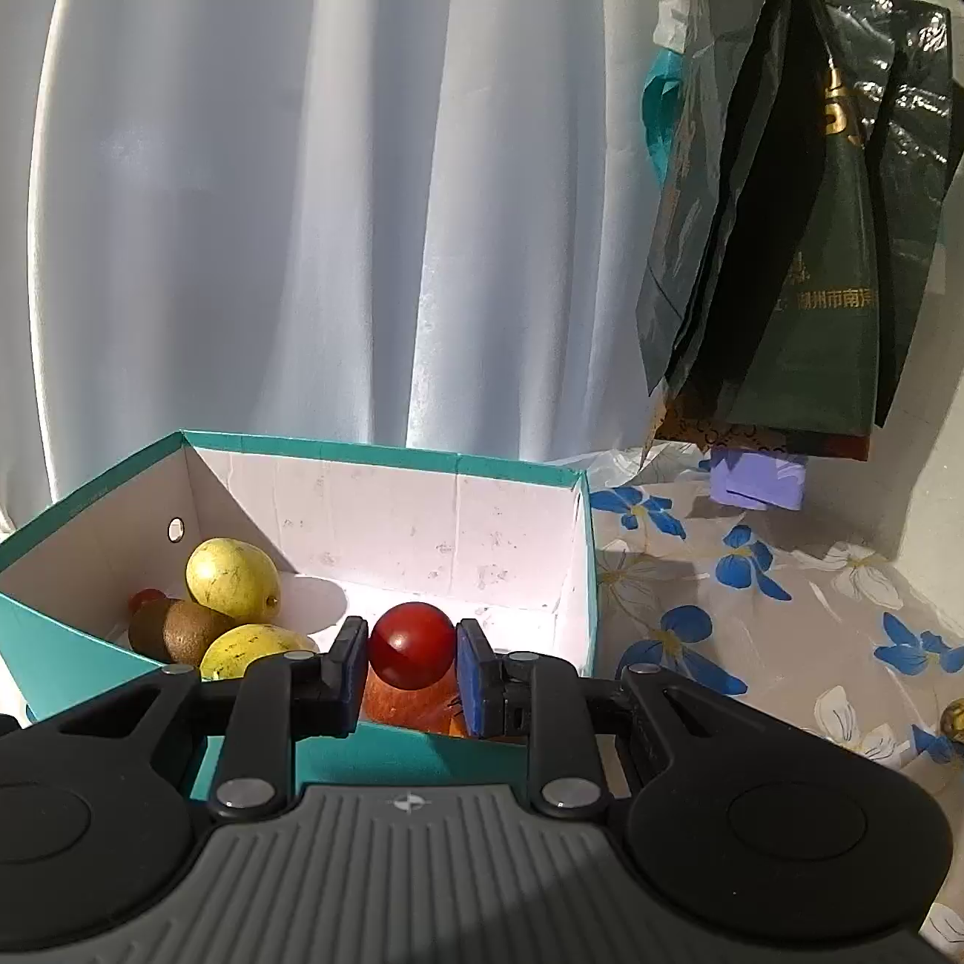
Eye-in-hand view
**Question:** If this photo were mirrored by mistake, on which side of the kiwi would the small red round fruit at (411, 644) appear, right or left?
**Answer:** left

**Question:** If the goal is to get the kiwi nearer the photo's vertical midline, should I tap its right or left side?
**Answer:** left

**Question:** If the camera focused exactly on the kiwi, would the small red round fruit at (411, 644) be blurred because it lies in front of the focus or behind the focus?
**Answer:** in front of the focus

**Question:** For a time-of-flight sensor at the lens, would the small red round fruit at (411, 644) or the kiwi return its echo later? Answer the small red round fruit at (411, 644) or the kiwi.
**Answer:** the kiwi

